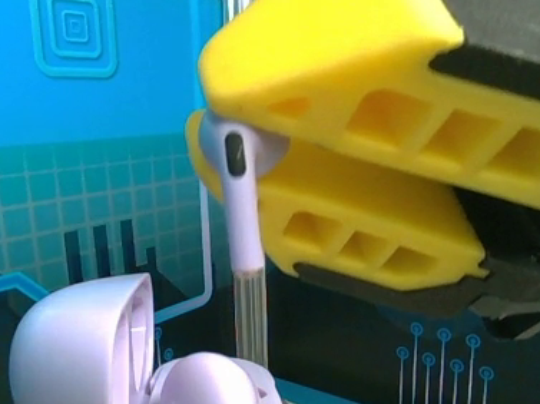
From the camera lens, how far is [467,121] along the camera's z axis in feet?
0.30

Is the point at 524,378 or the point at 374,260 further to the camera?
the point at 524,378

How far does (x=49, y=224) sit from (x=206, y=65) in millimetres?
593

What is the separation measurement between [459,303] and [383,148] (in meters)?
0.05

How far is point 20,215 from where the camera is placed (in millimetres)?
600

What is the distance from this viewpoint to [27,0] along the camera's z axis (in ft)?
1.97

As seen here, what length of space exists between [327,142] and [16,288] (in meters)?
0.59

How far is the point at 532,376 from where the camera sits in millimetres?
690

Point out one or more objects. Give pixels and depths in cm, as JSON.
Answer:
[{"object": "lilac earbud", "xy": [241, 209], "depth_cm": 9.2}]

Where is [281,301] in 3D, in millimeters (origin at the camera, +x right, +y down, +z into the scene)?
(17, 161, 899)

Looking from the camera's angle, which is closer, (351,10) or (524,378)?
(351,10)

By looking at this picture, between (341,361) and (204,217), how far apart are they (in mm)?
303

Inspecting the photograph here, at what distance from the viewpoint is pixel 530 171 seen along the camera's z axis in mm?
96

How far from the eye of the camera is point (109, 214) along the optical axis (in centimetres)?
70.0

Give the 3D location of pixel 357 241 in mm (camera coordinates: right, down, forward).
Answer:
(18, 8, 119)

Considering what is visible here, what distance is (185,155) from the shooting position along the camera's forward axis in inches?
31.72

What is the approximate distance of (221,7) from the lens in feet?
2.77

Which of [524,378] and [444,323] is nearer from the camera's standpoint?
[524,378]
